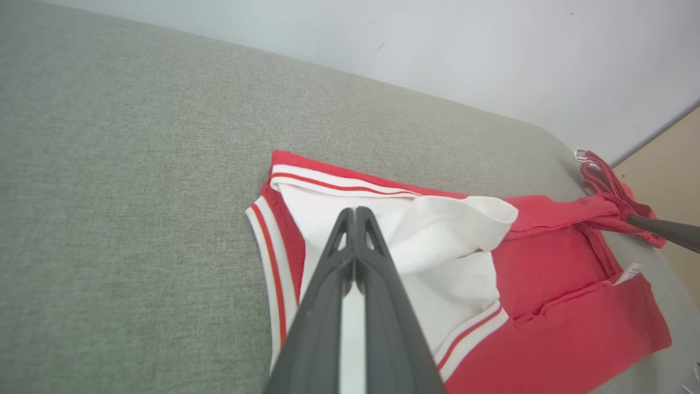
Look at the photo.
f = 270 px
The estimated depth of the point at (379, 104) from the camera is 33.3 cm.
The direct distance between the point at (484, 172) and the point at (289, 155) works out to 24.0 cm.
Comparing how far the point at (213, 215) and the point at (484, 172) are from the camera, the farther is the point at (484, 172).
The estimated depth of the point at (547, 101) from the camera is 73.5 cm.
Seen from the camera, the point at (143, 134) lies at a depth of 17.7 cm.
